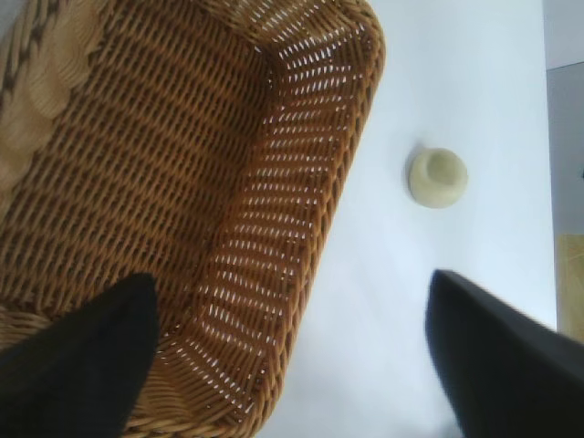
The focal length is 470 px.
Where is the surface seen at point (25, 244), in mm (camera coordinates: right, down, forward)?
(-154, 21, 268)

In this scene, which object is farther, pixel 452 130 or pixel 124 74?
pixel 452 130

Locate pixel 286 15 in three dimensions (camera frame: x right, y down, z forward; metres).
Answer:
(-0.008, -0.134, 0.331)

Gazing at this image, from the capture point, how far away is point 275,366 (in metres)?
0.265

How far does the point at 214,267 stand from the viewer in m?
0.328

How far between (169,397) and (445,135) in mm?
405

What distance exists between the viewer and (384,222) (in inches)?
18.44

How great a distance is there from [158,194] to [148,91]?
0.067m

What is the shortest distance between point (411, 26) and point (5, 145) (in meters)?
0.394

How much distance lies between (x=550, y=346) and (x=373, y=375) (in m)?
0.402

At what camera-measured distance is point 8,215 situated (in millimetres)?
263

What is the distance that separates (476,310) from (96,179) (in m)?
0.254

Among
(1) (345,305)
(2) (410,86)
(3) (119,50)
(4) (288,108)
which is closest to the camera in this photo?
(3) (119,50)

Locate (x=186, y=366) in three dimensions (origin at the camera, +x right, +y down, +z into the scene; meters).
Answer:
(-0.068, 0.098, 0.289)

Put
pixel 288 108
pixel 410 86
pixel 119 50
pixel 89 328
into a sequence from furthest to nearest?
pixel 410 86 > pixel 288 108 > pixel 119 50 > pixel 89 328

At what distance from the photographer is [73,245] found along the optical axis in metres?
0.282

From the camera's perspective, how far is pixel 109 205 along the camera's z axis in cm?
29.5

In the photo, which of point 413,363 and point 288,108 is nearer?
point 288,108

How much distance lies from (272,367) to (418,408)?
298mm

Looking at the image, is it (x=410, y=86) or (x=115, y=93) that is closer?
(x=115, y=93)

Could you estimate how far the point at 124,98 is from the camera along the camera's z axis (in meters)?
0.300

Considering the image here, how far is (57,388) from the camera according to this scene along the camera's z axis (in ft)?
0.241

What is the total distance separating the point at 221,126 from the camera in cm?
34.1
